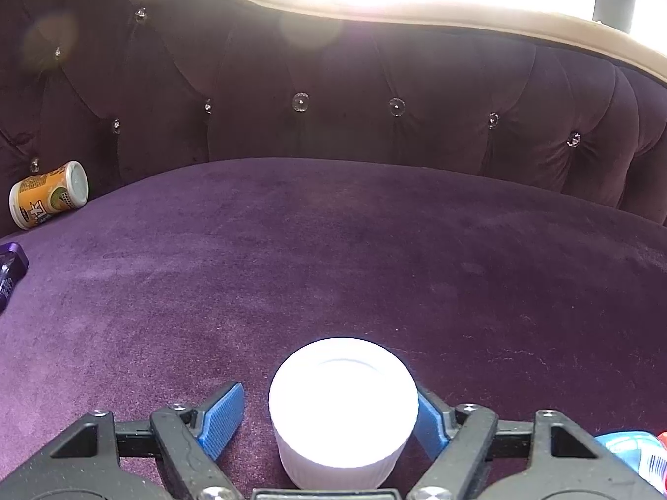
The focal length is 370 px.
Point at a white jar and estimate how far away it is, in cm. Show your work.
Location: (344, 416)
Endpoints: (270, 413), (418, 413)
Span in the image = 418 - 270 = 148 px
Actual span: about 4.3 cm
Depth = focal length * actual span / span in the image = 370 * 4.3 / 148 = 10.8 cm
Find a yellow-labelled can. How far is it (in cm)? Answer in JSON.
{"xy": [50, 194], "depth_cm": 26.3}
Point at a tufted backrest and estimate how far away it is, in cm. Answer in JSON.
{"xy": [372, 91], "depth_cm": 30.9}
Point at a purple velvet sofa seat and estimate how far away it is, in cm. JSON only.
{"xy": [372, 258], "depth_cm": 21.9}
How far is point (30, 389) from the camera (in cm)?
14.4
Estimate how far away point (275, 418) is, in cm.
10.0
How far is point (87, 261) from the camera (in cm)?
21.6
